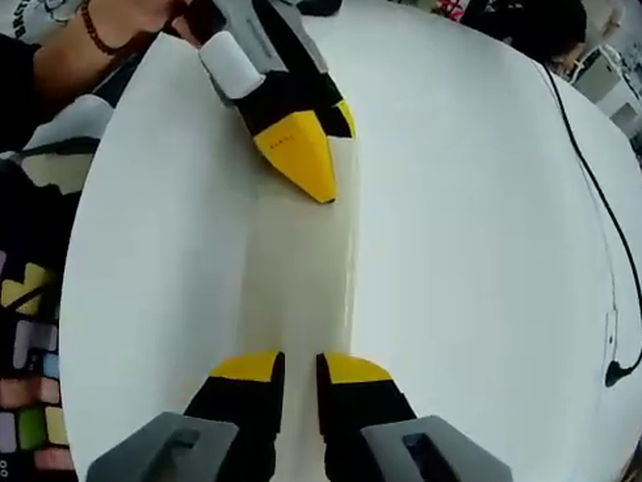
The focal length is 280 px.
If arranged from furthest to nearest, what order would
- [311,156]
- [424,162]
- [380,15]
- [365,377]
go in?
[380,15] → [424,162] → [311,156] → [365,377]

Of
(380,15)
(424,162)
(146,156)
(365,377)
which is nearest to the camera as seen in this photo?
(365,377)

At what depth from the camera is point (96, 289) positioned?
0.141 m

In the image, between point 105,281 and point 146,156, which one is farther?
point 146,156

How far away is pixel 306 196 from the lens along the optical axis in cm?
14.0

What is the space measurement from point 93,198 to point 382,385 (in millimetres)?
220

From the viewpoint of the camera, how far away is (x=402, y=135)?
204 mm

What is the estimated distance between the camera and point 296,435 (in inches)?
4.30

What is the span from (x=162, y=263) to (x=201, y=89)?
14.8cm

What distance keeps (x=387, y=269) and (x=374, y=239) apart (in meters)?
0.021

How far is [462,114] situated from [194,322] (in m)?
0.284

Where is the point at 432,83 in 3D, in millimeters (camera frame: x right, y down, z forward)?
(116, -157, 231)

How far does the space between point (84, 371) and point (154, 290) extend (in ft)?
0.291

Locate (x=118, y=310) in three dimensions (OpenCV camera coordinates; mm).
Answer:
(-130, 47, 141)

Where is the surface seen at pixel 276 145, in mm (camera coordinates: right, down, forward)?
(-20, -44, 119)

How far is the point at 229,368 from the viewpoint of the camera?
0.093 m

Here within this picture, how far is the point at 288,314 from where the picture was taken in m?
0.128

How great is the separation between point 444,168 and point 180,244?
0.202 meters

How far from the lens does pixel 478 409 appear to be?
155mm

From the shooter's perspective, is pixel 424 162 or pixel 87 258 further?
pixel 424 162

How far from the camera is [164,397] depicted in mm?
132

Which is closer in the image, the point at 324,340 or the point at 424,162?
the point at 324,340

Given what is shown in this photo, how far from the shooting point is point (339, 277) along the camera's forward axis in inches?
5.28
